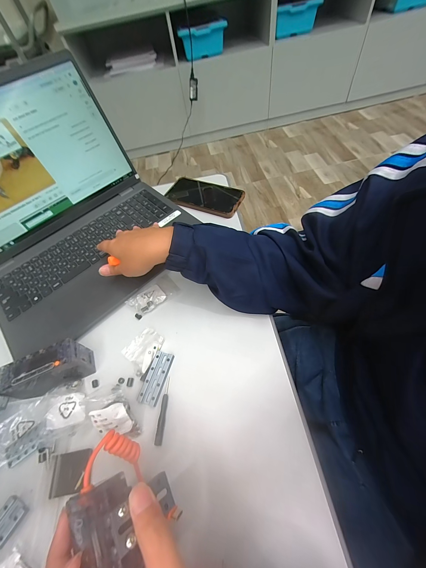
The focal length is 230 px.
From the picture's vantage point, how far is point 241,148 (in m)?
1.70

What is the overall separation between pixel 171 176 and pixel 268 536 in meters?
1.72

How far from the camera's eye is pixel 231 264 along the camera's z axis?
286mm

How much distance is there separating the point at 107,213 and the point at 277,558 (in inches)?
21.31

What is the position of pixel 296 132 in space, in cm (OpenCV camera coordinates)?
(60.5, -109.1, 168.8)

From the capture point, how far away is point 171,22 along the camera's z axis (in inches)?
49.38

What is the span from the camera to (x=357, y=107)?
5.663ft

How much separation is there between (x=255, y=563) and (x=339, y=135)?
2.11m

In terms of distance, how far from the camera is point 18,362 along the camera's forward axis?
11.04 inches

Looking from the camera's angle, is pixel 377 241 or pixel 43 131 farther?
pixel 43 131

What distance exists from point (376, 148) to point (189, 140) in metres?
1.24

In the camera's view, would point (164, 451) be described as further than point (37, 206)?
No

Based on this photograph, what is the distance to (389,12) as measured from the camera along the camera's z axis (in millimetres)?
1454

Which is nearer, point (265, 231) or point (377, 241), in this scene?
point (377, 241)

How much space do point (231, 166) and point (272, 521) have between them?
1.70 meters

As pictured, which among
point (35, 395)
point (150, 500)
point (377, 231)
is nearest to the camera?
point (150, 500)

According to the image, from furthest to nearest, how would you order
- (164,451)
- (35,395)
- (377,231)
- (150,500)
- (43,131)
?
(43,131)
(35,395)
(164,451)
(377,231)
(150,500)

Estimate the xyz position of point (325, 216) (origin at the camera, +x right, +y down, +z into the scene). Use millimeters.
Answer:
(147, -89, 306)

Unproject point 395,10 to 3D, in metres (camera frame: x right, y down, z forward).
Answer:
(1.152, -1.721, 1.473)

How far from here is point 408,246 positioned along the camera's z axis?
0.596 feet

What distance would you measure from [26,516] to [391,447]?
0.41 m

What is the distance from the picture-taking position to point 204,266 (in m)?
0.29

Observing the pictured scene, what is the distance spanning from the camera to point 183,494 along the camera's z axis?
9.38 inches
